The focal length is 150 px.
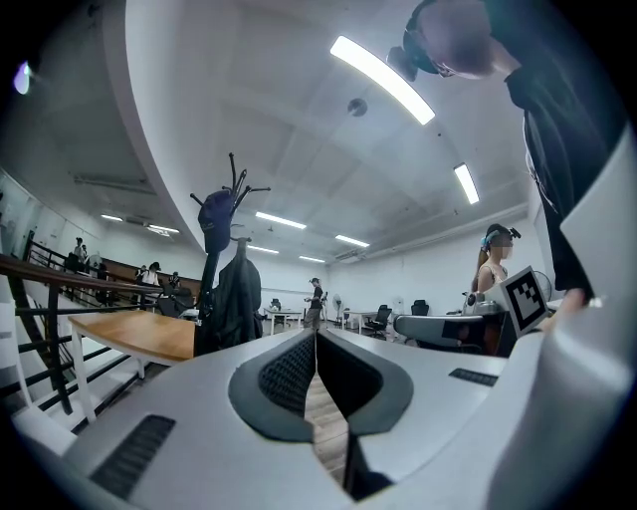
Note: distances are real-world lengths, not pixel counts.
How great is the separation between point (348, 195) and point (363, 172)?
0.805 m

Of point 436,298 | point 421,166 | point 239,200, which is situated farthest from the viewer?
point 436,298

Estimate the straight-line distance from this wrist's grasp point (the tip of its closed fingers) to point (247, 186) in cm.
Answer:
56.6

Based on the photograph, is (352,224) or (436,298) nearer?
(436,298)

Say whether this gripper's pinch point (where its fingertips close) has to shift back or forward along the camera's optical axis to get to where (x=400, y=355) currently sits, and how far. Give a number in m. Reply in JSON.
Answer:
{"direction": "back", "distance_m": 0.048}

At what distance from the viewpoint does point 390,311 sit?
144.08 inches

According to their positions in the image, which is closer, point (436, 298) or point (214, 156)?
point (214, 156)

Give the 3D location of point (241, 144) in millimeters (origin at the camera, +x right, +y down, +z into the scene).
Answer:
(-1417, -2109, 2349)

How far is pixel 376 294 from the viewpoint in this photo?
15.714 feet

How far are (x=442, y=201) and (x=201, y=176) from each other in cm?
580.8

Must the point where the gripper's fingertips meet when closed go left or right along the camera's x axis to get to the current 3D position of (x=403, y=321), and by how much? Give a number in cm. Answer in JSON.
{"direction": "right", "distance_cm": 10.8}

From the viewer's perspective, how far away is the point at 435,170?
2.480 m

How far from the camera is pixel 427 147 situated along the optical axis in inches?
80.83

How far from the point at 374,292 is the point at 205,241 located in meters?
5.220

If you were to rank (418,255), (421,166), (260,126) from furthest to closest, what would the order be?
(418,255)
(421,166)
(260,126)

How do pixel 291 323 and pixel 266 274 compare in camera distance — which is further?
pixel 266 274

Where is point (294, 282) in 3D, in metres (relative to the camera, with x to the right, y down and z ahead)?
(-0.893, 1.194, 6.292)

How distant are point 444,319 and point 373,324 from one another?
427.7 centimetres

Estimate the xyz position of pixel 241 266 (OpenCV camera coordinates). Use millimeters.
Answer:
(-277, 46, 532)

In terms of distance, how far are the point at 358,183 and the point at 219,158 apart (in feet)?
10.325

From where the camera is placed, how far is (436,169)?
2.451 meters

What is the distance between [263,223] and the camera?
16.190 ft

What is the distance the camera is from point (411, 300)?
147.09 inches

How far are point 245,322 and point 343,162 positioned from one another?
3220 millimetres

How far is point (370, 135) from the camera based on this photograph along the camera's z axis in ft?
6.961

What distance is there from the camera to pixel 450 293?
291.6 centimetres

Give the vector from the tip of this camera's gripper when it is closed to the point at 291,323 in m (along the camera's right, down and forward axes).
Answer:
(-0.865, 2.415, 4.963)
